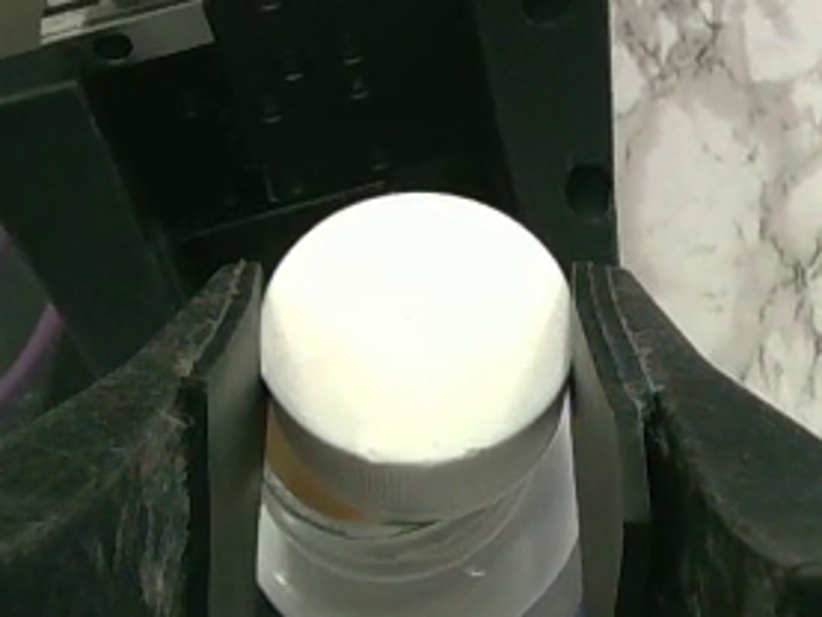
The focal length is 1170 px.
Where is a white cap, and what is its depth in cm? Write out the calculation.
Location: (419, 315)
Endpoints: (415, 194), (415, 517)
Span in pixels = 517 - 194 = 323 px
Physical span ≈ 4.1 cm
Depth = focal length * physical span / span in pixels = 1170 * 4.1 / 323 = 14.9 cm
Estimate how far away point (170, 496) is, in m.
0.08
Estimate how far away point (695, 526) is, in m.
0.07
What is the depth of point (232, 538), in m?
0.10
